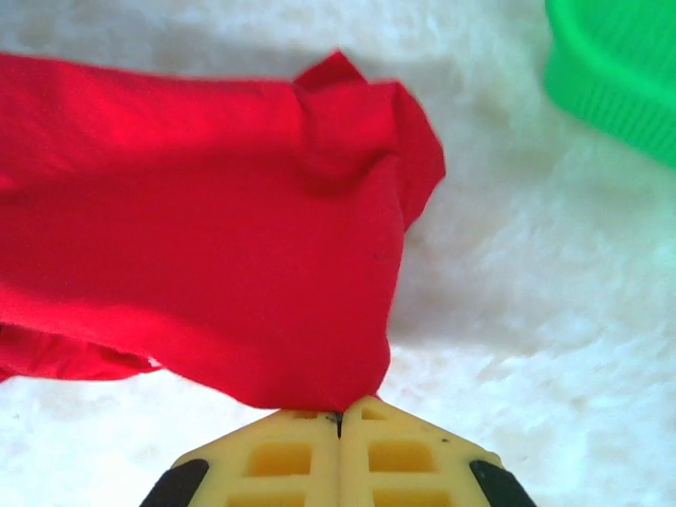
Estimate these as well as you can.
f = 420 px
Q: please estimate depth for the green basket at (613, 85)
Use centimetres.
A: 26.4 cm
Q: How far is pixel (521, 300) to the green basket at (613, 85)? Use centimetres.
A: 15.8 cm
Q: please estimate depth for pixel (529, 362)
Use centimetres.
A: 30.9 cm
Q: What is the distance between pixel (651, 481) and pixel (529, 362), measured point to point? Use centimetres.
A: 11.3 cm
Q: Say whether pixel (336, 56) is located less than 23 cm from the camera that shot this. Return a boolean.
A: False
Q: How far apart, point to point, are pixel (409, 300) and pixel (527, 320)? Use centimetres.
A: 9.1 cm
